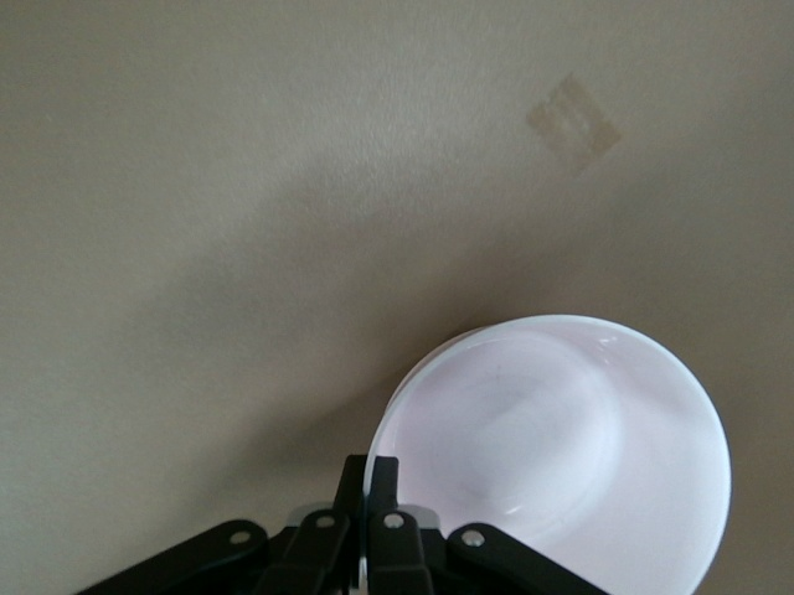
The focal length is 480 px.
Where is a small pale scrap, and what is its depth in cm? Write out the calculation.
Pixel: (572, 124)
Edge pixels: (549, 97), (599, 157)
Size in the image = √((599 − 549)² + (157 − 97)²) = 78 px
Physical size ≈ 2.7 cm
Distance = focal length × physical size ÷ size in the image = 480 × 2.7 ÷ 78 = 16.6 cm
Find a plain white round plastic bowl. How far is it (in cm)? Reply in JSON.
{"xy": [561, 430], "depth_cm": 18.0}
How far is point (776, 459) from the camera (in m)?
0.192
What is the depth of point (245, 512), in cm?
18.4
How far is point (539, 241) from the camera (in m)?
0.173
